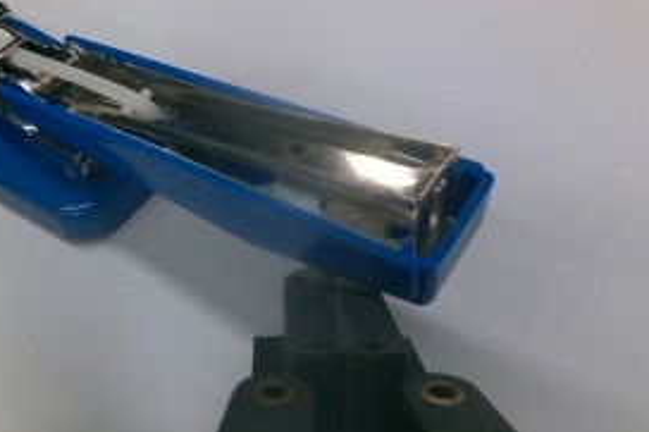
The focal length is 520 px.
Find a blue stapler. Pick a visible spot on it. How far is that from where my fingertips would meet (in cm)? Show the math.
Where the fingertips would meet: pixel (319, 315), depth ≈ 11.2 cm
Blue stapler: pixel (77, 127), depth ≈ 11.7 cm
Forward = object depth − fingertip depth = 11.7 − 11.2 = 0.5 cm
Right of the fingertips ≈ -5.4 cm
Down from the fingertips ≈ -4.2 cm
Distance = √(forward² + right² + down²) = √(0.5² + (-5.4)² + (-4.2)²) = 6.9 cm
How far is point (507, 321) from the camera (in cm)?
11.9
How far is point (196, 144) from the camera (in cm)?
10.6
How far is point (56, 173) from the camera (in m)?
0.135
